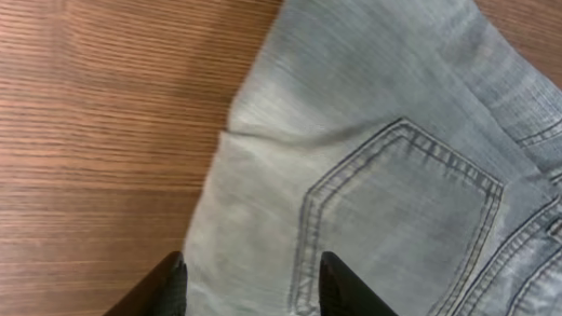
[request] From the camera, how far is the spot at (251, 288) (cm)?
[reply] ~21.5 cm
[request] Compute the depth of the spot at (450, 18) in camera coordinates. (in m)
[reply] ~0.208 m
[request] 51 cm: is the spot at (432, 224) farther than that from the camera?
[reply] No
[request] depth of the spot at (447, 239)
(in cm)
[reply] ~26.6 cm
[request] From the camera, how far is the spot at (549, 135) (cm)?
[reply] ~26.5 cm
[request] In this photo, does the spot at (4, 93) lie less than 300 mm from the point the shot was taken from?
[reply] Yes
